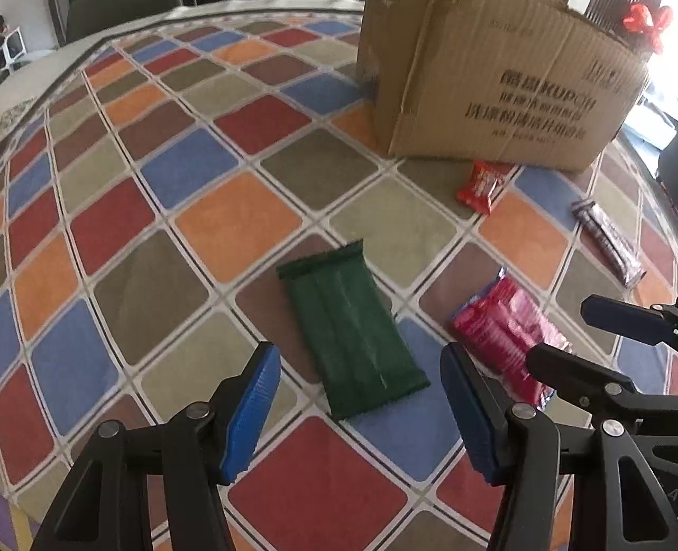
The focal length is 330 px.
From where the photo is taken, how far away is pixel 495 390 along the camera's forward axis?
0.269 feet

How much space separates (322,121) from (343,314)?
176 mm

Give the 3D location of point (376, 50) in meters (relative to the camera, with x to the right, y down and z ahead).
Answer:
(0.027, -0.180, 0.215)

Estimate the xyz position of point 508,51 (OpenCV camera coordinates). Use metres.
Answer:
(0.104, -0.140, 0.147)

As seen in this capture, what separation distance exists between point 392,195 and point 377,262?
0.056m

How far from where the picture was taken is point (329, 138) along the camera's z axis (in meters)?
0.246

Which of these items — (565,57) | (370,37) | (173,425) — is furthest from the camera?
(370,37)

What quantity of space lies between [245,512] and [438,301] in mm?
159

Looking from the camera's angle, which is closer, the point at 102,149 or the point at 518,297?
the point at 518,297

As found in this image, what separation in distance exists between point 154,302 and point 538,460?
196mm

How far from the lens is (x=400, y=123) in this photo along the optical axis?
0.203 m

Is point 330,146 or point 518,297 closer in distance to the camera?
point 518,297

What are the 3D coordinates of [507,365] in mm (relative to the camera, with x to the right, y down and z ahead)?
(92, 50, 157)

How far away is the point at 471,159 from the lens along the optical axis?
244 mm

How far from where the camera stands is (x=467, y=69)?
0.162 m

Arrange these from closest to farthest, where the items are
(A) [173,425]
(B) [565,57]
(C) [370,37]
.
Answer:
(A) [173,425]
(B) [565,57]
(C) [370,37]

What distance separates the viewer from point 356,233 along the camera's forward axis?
0.670 feet

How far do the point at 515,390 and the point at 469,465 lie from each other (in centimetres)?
5.0

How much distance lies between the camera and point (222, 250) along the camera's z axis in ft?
0.629

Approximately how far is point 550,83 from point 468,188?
10.6cm

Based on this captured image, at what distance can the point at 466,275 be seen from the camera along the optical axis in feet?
0.642

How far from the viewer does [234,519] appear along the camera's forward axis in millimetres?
121

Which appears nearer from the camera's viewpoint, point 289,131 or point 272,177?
point 272,177
